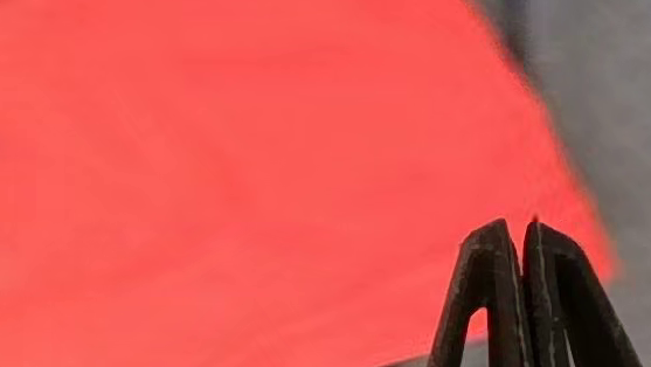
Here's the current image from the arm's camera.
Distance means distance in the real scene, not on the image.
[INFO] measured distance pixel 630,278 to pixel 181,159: 11.0 centimeters
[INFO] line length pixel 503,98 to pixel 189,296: 8.8 centimeters
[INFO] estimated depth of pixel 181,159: 17.5 centimeters
